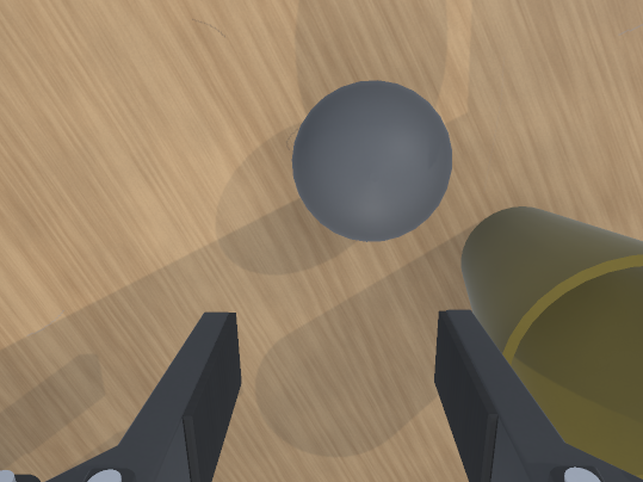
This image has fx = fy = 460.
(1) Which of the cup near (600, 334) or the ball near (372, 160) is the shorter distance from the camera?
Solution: The ball.
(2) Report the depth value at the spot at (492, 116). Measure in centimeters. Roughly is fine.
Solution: 19 centimeters.
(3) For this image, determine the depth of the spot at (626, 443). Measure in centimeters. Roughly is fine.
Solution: 14 centimeters.
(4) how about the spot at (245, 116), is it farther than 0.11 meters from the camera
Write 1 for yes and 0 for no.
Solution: 1
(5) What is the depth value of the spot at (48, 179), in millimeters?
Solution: 207 millimeters.
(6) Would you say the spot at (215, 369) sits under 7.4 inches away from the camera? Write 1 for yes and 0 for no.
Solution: 1
